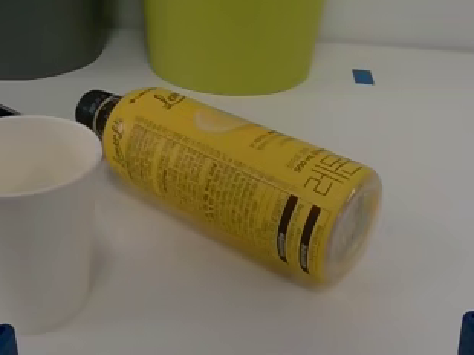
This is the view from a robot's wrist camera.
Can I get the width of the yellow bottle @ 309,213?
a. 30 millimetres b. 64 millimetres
b
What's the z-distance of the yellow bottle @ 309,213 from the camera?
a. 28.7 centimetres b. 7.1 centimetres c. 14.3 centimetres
a
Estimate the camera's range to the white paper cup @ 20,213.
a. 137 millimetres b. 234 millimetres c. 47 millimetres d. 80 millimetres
b
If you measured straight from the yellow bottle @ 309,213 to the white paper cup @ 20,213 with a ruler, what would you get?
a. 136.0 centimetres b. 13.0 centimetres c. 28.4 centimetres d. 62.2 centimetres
b
